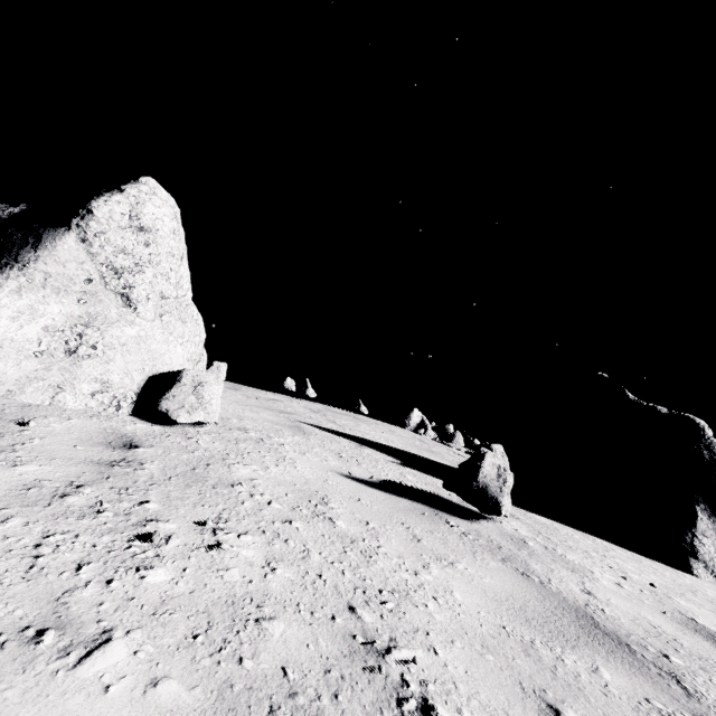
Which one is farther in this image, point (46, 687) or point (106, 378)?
point (106, 378)

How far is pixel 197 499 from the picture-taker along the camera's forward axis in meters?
2.03

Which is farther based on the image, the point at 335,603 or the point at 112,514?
the point at 112,514

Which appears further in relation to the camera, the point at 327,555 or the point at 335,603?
the point at 327,555

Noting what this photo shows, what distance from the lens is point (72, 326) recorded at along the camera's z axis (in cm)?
316

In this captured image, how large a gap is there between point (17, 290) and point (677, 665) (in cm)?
502

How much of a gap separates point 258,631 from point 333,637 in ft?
0.88

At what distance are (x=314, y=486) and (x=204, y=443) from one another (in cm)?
109

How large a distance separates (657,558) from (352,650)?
562cm

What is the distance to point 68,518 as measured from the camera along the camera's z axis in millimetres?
1484

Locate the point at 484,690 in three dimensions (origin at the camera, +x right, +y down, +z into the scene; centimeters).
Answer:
(43, 113, 122)

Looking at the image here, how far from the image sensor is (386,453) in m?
5.95

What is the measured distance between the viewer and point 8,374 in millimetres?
2834

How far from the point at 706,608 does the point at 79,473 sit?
487cm

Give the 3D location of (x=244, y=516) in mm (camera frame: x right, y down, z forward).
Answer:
(-637, 889, 2010)

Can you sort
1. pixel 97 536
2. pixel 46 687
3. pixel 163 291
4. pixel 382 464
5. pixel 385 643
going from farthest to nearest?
1. pixel 382 464
2. pixel 163 291
3. pixel 97 536
4. pixel 385 643
5. pixel 46 687

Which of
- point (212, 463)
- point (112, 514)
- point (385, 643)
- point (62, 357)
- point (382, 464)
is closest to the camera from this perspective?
point (385, 643)

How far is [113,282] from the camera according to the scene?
336 cm

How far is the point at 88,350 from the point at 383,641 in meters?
3.32

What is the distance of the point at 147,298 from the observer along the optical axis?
356 cm

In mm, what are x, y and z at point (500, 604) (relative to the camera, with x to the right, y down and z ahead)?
(763, 1320, 1916)

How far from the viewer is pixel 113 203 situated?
10.9 ft

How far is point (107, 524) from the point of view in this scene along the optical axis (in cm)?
153
